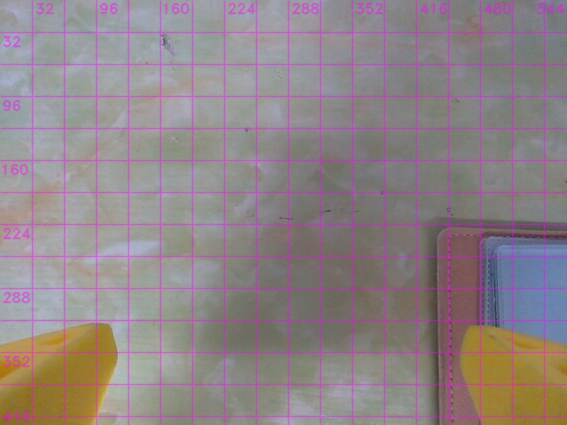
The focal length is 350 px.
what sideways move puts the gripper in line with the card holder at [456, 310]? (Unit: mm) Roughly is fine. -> Estimate: 66 mm to the right.
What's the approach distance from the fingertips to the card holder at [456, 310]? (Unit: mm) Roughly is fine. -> 32 mm in the pointing direction.
